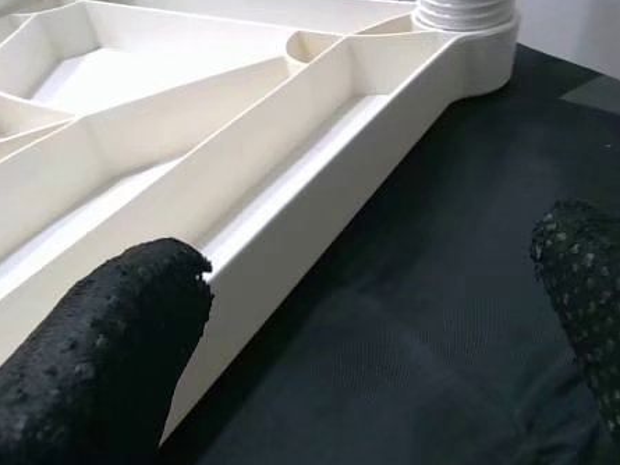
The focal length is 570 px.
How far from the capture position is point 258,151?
0.24m

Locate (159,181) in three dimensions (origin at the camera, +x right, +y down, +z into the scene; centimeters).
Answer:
(-5.1, -1.7, 19.5)

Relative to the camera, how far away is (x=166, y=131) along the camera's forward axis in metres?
0.26

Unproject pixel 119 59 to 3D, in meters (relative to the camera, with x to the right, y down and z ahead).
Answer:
(-0.122, -0.111, 0.363)

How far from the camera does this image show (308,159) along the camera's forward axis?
0.820 feet

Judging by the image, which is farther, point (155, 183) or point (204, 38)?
point (204, 38)

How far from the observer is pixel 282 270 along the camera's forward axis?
184 millimetres

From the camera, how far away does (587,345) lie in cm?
8.1

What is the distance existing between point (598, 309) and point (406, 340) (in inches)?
4.10

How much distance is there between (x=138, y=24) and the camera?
0.35 meters

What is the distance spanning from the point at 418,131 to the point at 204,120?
0.324 ft

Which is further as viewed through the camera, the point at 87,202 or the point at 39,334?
the point at 87,202

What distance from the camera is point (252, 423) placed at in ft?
0.55

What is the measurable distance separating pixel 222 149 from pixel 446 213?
3.58 inches

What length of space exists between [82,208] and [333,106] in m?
0.12

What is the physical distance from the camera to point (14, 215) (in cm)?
23.4

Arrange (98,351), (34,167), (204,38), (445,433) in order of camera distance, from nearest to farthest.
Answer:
(98,351) < (445,433) < (34,167) < (204,38)

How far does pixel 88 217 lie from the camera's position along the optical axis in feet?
0.80

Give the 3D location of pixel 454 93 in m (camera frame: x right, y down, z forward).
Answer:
(0.069, -0.066, 0.265)

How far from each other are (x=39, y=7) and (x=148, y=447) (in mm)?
382

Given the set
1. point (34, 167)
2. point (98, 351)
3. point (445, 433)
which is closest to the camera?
point (98, 351)

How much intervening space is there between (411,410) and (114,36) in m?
0.31
